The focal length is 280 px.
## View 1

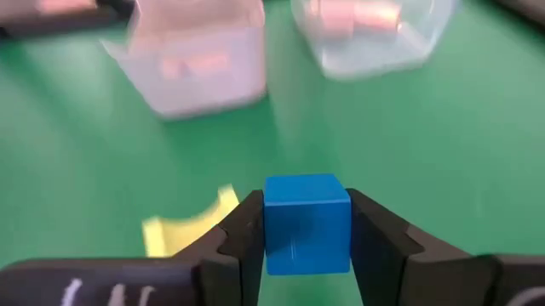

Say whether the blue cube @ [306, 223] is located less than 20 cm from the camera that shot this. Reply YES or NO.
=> YES
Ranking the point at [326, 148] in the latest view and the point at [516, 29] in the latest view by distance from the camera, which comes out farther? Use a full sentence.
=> Of the point at [326, 148] in the latest view and the point at [516, 29] in the latest view, the one sitting further away is the point at [516, 29] in the latest view.
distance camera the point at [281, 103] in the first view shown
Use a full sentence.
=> The point at [281, 103] in the first view shown appears at a camera distance of 27.8 cm.
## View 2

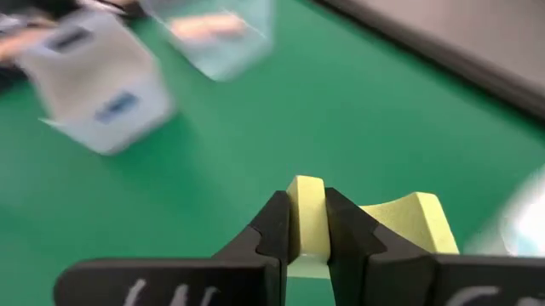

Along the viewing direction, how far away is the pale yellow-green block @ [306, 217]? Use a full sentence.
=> The depth of the pale yellow-green block @ [306, 217] is 8.7 cm.
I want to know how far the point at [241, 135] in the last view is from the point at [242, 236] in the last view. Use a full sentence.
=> The estimated distance from the point at [242, 236] in the last view to the point at [241, 135] in the last view is 29.2 cm.
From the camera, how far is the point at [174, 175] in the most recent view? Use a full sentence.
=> The point at [174, 175] in the most recent view has a depth from the camera of 33.3 cm.
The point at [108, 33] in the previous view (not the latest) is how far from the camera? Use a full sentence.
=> The point at [108, 33] in the previous view (not the latest) is at a depth of 42.4 cm.
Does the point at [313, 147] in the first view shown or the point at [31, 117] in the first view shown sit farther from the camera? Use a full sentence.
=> For the point at [313, 147] in the first view shown versus the point at [31, 117] in the first view shown, the deeper object is the point at [31, 117] in the first view shown.
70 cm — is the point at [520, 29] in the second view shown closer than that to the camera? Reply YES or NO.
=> YES
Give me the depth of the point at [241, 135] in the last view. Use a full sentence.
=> In camera coordinates, the point at [241, 135] in the last view has a depth of 35.3 cm.
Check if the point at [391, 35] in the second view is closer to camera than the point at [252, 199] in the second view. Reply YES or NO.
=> NO
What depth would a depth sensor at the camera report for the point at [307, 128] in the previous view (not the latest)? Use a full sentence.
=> The point at [307, 128] in the previous view (not the latest) lies at roughly 25.2 cm from the camera.
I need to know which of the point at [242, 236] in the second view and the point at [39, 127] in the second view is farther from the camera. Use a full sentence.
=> Of the two, the point at [242, 236] in the second view and the point at [39, 127] in the second view, the farther is the point at [39, 127] in the second view.
